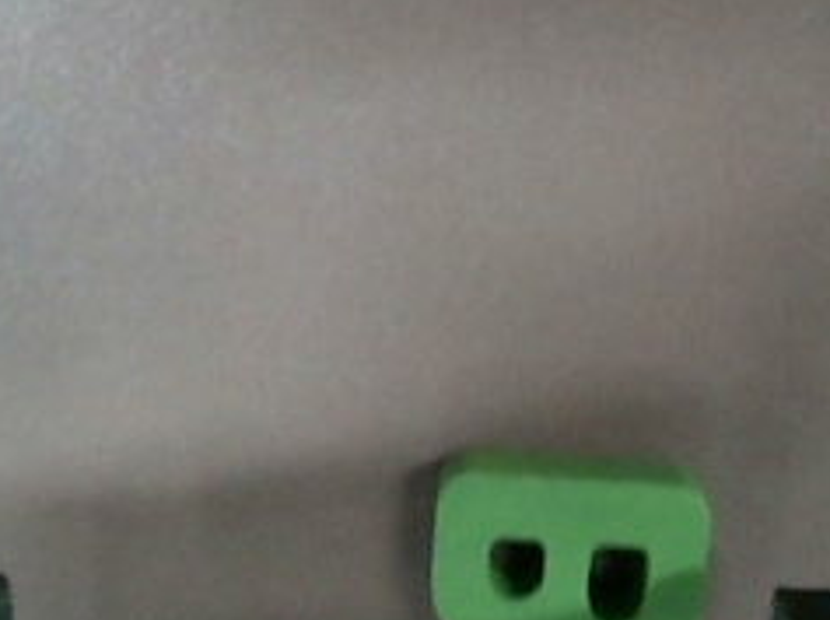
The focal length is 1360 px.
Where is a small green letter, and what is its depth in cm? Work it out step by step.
Location: (572, 558)
Edge pixels: (431, 556), (707, 581)
Apparent span = √((707 − 431)² + (581 − 556)²) = 277 px
Actual span ≈ 3.3 cm
Distance from the camera = focal length × actual span / apparent span = 1360 × 3.3 / 277 = 16.2 cm
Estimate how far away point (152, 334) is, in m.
0.164
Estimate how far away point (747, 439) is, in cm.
16.6
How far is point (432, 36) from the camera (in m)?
0.159
